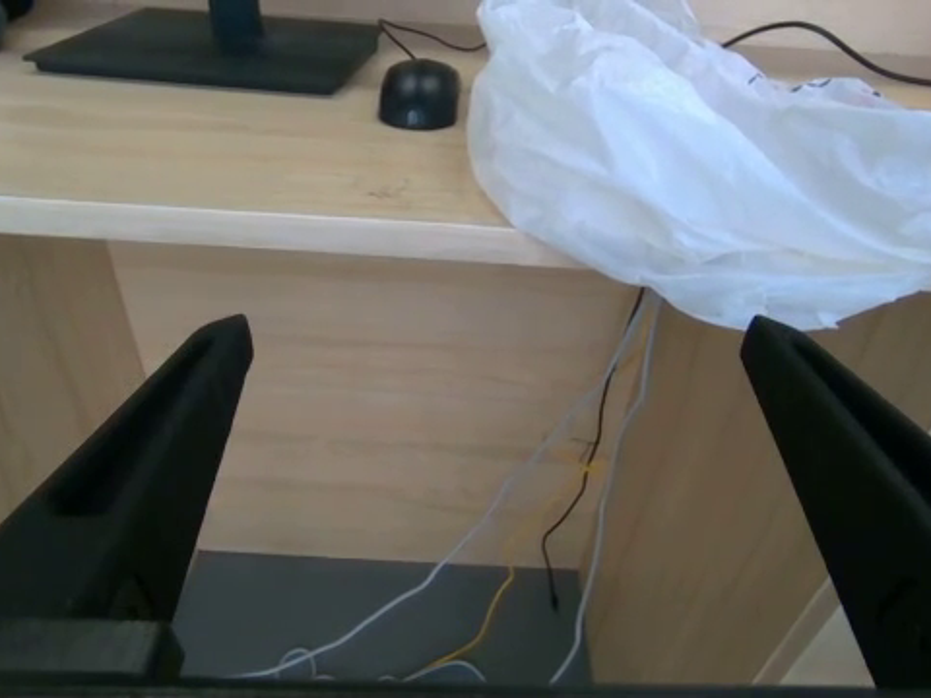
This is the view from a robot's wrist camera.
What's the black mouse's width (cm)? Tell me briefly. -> It measures about 5.0 centimetres.
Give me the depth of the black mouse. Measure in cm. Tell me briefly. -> Approximately 39.4 centimetres.
